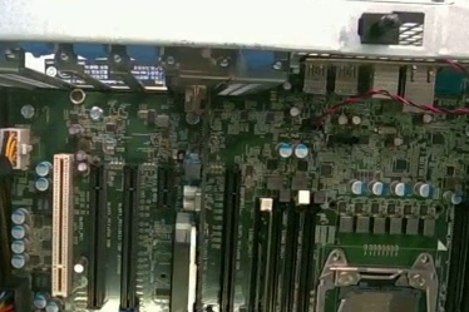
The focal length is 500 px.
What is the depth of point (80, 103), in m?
0.298
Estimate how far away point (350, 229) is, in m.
0.304
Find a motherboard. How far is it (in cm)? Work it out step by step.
Pixel: (284, 212)
Endpoints: (13, 215), (453, 235)
Apparent size = sqrt((453 - 13)^2 + (235 - 215)^2) = 440 px
True size: about 27.3 cm
Depth = focal length * true size / apparent size = 500 * 27.3 / 440 = 31.0 cm
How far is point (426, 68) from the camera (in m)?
0.266
